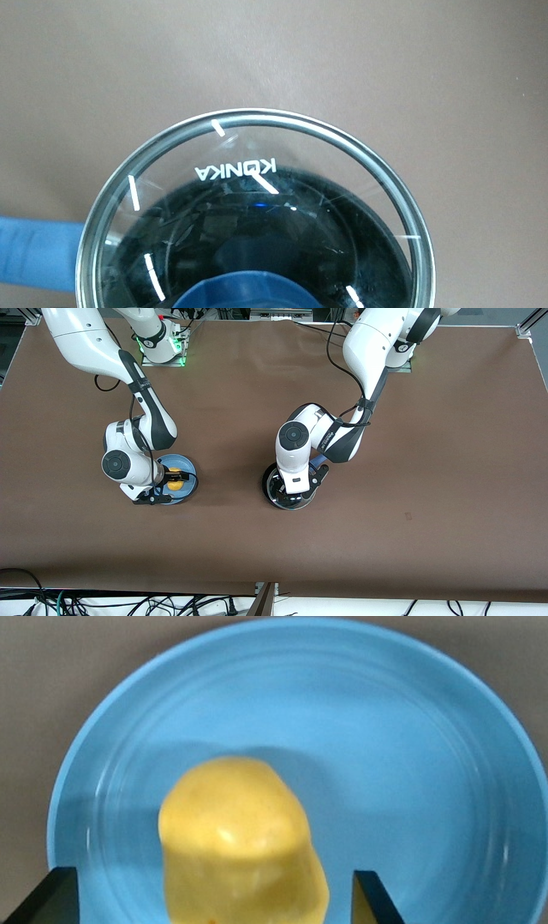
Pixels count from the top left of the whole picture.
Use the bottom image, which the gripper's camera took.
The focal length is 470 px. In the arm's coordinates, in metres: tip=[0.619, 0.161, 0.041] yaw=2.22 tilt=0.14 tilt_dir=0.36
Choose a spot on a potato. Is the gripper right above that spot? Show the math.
Potato: pixel (240, 883)
Spot straight below the gripper: (220, 879)
Gap right in the image ≈ 0.008 m
Gap up in the image ≈ 0.004 m
Image right, in the arm's axes = (cos(yaw), sin(yaw)) = (cos(2.22), sin(2.22)) = (-0.605, 0.797)
Image up, in the arm's axes = (-sin(yaw), cos(yaw)) = (-0.797, -0.605)
Move = gap right × image right + gap up × image up = 0.008 × (-0.605, 0.797) + 0.004 × (-0.797, -0.605) = (-0.008, 0.004) m
Target = tip + move = (0.619, 0.161) + (-0.008, 0.004) = (0.611, 0.165) m
Distance to move = √((-0.008)² + 0.004²) = 0.009 m
Lined up (within 0.02 m)? 0.009 < 0.02, so yes
